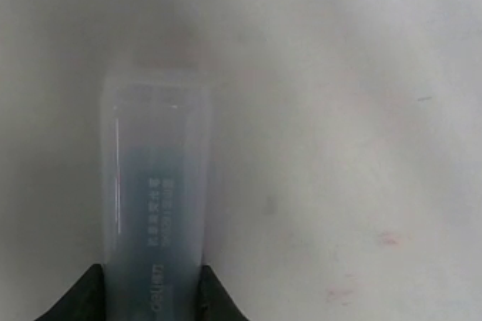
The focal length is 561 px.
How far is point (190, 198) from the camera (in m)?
0.126
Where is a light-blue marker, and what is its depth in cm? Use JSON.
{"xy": [156, 171], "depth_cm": 12.2}
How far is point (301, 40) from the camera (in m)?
0.116
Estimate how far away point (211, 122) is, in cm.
12.5
